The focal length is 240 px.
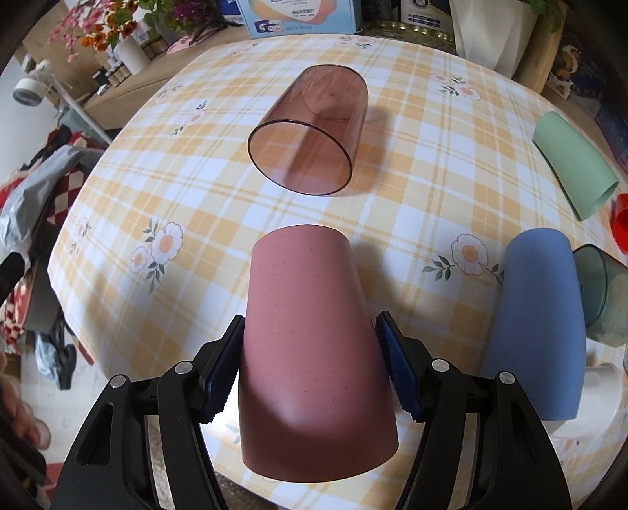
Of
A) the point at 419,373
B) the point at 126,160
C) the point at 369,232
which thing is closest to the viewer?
the point at 419,373

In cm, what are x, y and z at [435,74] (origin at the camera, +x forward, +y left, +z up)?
(21.4, -16.3, 24.3)

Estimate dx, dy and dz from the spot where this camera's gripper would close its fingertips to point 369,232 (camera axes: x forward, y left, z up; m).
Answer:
(0.029, -0.038, 0.056)

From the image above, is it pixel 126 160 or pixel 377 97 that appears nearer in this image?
pixel 377 97

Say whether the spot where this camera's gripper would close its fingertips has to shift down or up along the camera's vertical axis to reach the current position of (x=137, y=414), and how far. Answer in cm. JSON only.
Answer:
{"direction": "down", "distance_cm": 1.7}

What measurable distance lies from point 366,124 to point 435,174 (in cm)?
7.9

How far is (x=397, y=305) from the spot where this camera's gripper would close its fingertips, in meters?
0.054

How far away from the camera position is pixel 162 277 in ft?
0.570

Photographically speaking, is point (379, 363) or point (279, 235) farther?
point (279, 235)

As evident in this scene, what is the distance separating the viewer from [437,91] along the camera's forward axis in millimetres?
200

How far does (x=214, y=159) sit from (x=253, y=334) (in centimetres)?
18.5

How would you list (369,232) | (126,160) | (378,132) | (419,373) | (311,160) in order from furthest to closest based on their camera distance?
(126,160), (378,132), (369,232), (311,160), (419,373)

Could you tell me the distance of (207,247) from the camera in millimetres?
175

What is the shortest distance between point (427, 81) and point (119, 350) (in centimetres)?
43.8

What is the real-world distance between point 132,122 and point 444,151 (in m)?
0.479

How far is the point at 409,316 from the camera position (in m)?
0.137

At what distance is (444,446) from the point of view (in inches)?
1.59

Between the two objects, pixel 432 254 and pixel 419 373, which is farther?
pixel 432 254

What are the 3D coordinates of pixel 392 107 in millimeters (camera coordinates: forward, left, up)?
(197, -82, 153)

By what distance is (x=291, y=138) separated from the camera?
0.126 metres

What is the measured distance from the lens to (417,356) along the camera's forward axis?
0.257ft

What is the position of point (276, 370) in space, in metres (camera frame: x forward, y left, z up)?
(0.078, 0.012, -0.038)

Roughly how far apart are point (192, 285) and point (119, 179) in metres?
0.225

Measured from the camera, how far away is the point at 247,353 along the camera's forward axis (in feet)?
0.294

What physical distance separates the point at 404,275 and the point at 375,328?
0.051 m

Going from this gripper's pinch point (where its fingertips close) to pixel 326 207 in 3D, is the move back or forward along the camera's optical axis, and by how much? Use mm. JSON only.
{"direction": "forward", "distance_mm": 40}

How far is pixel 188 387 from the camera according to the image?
0.065 metres
